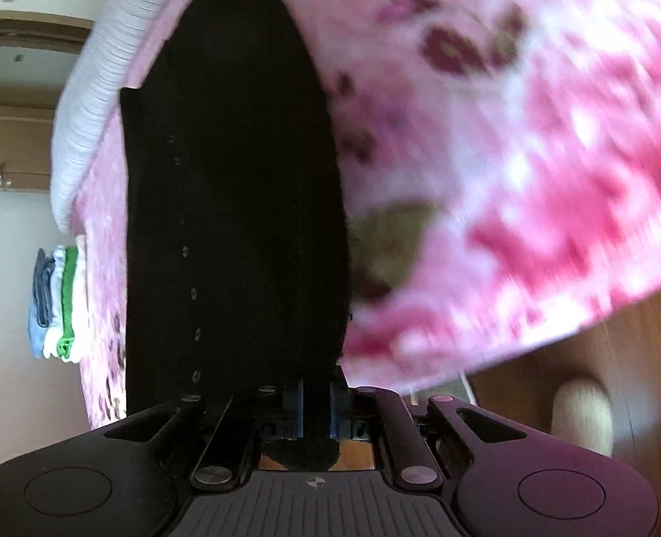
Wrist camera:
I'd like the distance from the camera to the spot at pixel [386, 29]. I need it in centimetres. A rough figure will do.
Around 20 centimetres
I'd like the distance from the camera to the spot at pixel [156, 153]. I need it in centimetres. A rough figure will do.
Around 37 centimetres
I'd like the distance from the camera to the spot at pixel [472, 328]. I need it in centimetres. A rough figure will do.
Around 17 centimetres
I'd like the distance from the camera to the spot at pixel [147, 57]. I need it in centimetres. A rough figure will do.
Around 60 centimetres
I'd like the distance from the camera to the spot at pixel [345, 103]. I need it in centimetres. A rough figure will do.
Around 22 centimetres
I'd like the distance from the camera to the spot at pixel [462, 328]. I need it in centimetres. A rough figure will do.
Around 17 centimetres
